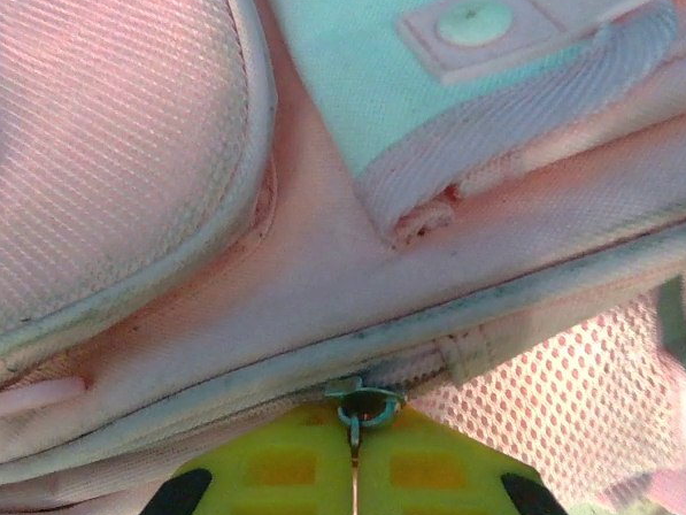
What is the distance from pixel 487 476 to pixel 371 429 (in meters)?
0.02

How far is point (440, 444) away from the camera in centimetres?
7.0

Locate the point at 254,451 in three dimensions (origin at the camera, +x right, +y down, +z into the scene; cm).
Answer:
(-1.4, 3.0, 6.9)

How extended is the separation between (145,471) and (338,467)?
2.06 inches

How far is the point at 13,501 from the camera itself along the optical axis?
0.313ft

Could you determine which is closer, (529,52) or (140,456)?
(529,52)

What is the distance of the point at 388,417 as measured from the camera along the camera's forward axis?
0.254ft

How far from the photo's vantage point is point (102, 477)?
93mm

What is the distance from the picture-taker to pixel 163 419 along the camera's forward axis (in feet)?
0.27

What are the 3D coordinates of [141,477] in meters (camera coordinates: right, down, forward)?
(-0.042, 0.046, 0.094)

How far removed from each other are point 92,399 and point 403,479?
6.0 cm

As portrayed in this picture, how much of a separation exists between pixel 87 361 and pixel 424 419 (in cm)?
6.5

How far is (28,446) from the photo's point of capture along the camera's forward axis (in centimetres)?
8.4

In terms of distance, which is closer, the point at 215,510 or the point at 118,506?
the point at 215,510

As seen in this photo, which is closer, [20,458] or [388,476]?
[388,476]

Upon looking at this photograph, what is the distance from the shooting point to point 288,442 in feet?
0.23

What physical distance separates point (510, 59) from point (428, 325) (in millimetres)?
46

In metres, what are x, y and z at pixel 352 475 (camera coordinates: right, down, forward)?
(0.001, 0.031, 0.063)

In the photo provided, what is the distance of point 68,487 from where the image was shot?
0.09 m

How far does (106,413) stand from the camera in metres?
0.08
